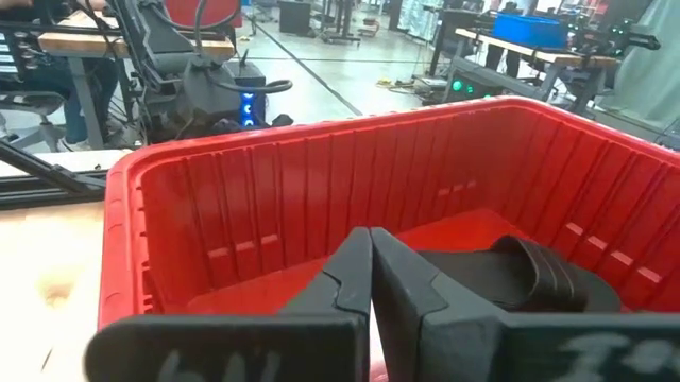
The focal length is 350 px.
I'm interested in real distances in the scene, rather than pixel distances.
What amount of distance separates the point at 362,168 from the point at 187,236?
22.6 centimetres

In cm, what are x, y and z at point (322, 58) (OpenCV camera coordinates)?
(-23.7, -189.4, 501.0)

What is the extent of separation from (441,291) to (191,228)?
36.7 cm

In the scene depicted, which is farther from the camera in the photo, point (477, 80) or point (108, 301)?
point (477, 80)

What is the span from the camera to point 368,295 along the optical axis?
6.5 cm

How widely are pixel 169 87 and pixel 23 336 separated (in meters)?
0.319

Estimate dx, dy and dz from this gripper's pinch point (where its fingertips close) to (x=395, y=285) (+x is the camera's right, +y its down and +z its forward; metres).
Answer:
(0.002, 0.002, -0.034)

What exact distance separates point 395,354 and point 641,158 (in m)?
0.487

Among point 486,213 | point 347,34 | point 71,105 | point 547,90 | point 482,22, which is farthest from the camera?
point 347,34

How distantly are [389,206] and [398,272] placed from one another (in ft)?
1.442

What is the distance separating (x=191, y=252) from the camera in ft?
1.302

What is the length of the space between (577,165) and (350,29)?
5928 mm

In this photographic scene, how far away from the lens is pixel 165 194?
1.129 feet

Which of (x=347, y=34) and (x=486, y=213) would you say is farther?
(x=347, y=34)

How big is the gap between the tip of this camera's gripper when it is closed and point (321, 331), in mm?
76

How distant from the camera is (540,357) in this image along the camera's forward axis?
0.035 meters

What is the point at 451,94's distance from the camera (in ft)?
11.527

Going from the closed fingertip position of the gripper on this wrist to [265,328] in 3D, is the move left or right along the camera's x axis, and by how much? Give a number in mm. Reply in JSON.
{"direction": "left", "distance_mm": 18}

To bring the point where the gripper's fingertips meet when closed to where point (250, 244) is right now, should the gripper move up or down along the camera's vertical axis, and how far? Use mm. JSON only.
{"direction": "down", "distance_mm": 51}

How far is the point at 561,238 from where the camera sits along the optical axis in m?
0.513

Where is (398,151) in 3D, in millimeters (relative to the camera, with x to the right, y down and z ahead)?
(80, -51, 463)

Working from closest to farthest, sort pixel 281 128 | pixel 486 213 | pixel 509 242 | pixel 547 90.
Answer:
pixel 281 128 → pixel 509 242 → pixel 486 213 → pixel 547 90

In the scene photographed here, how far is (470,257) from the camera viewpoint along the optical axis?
477mm

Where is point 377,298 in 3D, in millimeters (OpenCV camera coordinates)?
(10, 29, 91)

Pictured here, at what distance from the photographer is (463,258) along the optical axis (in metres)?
0.474

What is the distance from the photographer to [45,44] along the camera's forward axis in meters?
1.454

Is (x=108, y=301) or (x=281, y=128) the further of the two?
(x=281, y=128)
